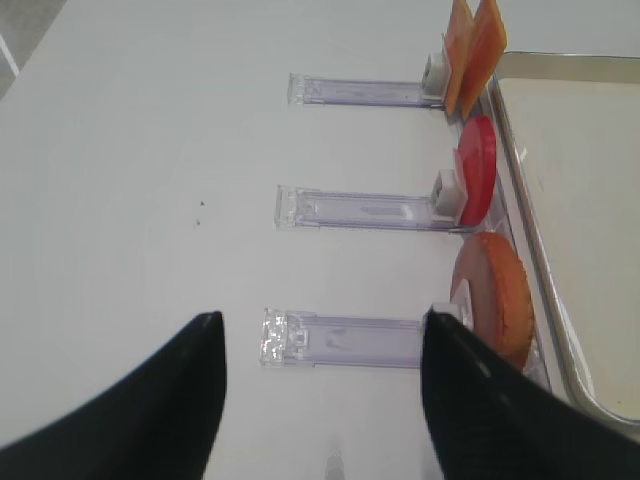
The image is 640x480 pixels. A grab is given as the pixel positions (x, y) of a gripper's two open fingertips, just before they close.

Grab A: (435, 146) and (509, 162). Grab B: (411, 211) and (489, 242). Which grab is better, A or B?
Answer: A

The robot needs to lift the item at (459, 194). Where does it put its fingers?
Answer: [[439, 162], [513, 191]]

